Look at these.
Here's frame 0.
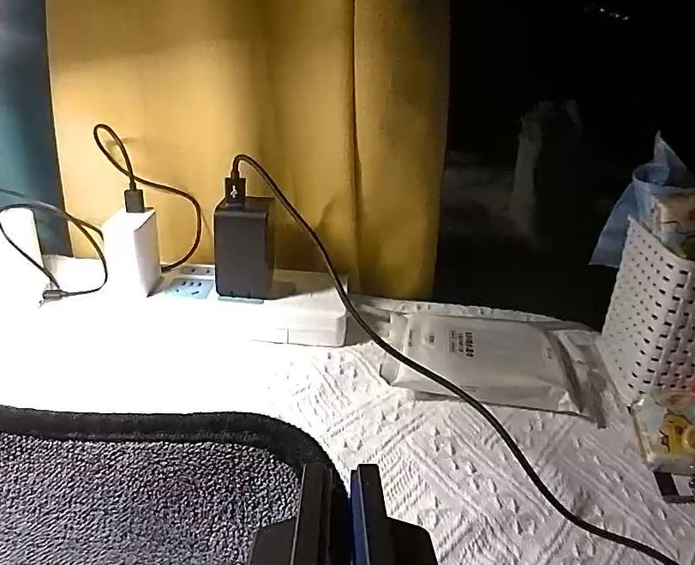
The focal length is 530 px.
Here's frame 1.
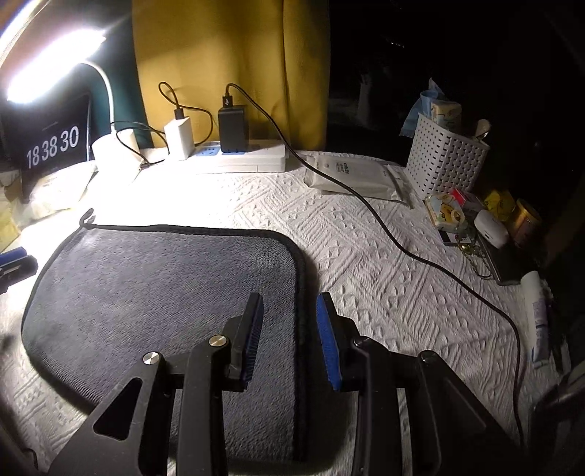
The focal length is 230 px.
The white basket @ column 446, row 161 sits 10 in from the camera.
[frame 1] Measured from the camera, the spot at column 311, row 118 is 13 in away.
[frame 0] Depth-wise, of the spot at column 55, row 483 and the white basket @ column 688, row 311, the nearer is the spot at column 55, row 483.
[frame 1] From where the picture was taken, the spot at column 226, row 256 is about 8 in away.
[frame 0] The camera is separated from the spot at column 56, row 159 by 16 in.
